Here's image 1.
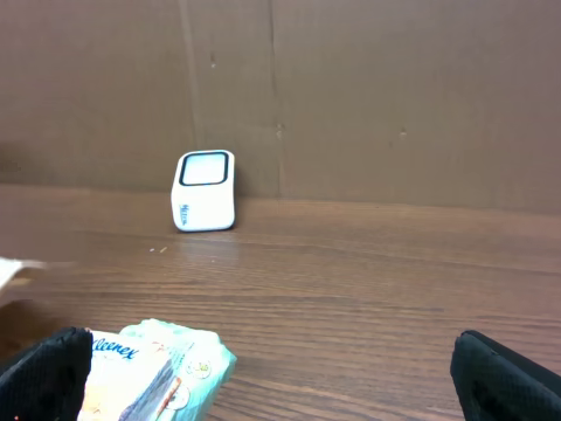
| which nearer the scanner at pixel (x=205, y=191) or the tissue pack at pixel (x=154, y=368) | the tissue pack |
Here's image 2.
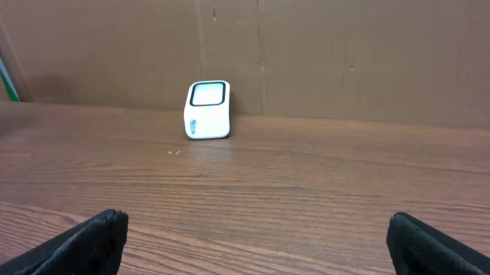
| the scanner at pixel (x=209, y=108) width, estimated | 3.6 inches |
